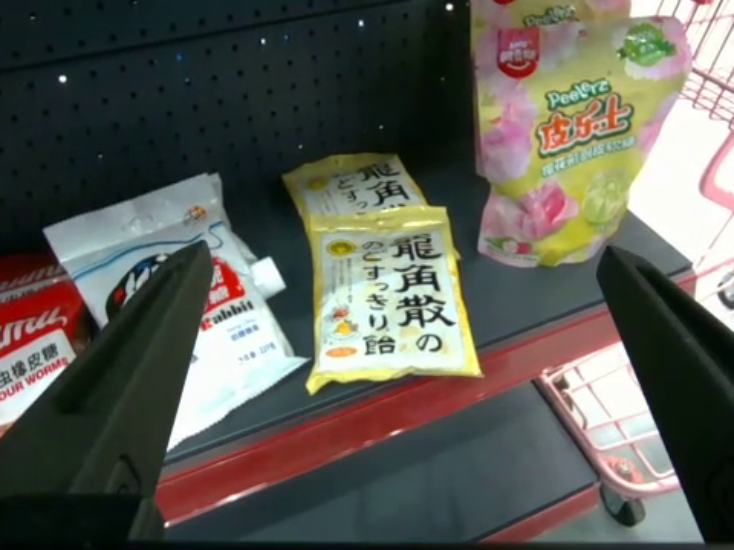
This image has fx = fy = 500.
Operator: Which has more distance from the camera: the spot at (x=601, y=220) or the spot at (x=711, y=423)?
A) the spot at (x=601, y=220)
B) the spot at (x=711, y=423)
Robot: A) the spot at (x=601, y=220)
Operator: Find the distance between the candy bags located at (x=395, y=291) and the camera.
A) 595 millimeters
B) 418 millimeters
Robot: B) 418 millimeters
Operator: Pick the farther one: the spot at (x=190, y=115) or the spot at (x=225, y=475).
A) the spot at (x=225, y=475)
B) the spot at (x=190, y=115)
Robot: B) the spot at (x=190, y=115)
